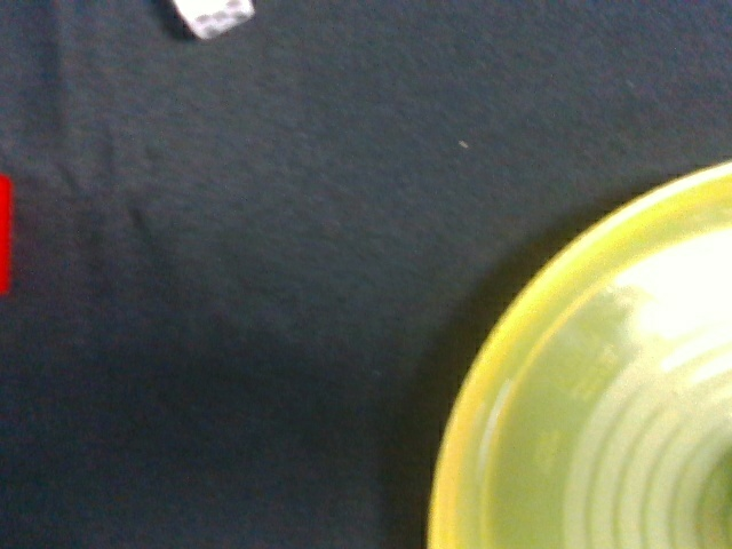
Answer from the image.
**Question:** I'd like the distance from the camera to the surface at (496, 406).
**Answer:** 18 cm

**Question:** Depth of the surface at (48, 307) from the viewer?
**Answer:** 19 cm

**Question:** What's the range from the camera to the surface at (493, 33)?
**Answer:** 18 cm

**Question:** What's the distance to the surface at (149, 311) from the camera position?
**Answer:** 19 cm

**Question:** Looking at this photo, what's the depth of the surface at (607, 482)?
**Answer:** 18 cm

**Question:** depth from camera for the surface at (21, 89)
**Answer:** 19 cm

